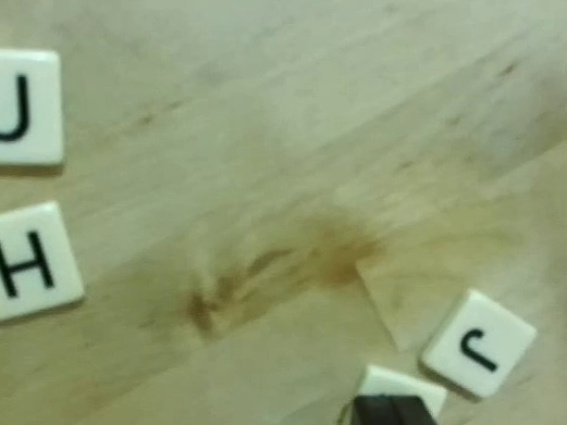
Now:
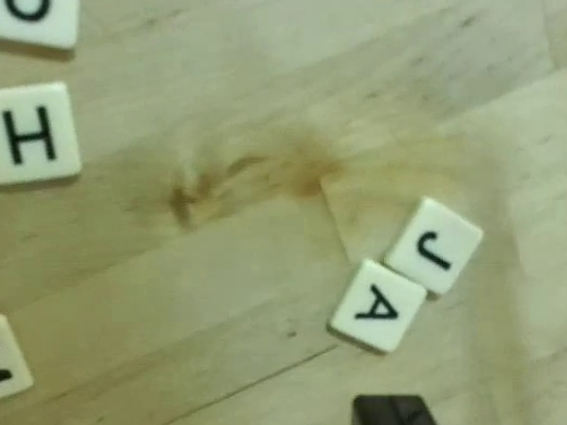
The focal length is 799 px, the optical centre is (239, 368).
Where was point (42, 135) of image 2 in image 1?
[37, 262]
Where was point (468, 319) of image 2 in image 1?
[542, 391]
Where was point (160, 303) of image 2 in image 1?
[191, 422]
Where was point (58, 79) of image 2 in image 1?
[48, 198]
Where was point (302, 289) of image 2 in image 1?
[349, 386]
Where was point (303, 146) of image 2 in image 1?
[333, 231]
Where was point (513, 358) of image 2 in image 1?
out of view
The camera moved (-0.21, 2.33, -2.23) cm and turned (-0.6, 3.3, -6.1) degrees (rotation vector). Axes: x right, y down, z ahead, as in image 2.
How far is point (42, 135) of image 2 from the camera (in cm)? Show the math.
In image 1: (37, 262)
Lens distortion: small
Corrected for the turn = (37, 262) rotated by (0.6, -3.3, 6.1) degrees = (0, 228)
Shift in y = 228 - 135 = 93 px
Pixels from centre = 228 - 368 = -140 px
Depth = (focal length · move down - pixels from centre · move ahead) / shift = (799 · 2.33 - (-140) · (-2.23)) / 93 = (1861.67 - 312.2) / 93 = 1549.47 / 93 = 16.7 cm
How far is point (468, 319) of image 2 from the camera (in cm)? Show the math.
In image 1: (542, 391)
Lens distortion: small
Corrected for the turn = (542, 391) rotated by (0.6, -3.3, 6.1) degrees = (487, 411)
Shift in y = 411 - 319 = 92 px
Pixels from centre = 411 - 368 = 43 px
Depth = (focal length · move down - pixels from centre · move ahead) / shift = (799 · 2.33 - 43 · (-2.23)) / 92 = (1861.67 - (-95.89)) / 92 = 1957.56 / 92 = 21.3 cm
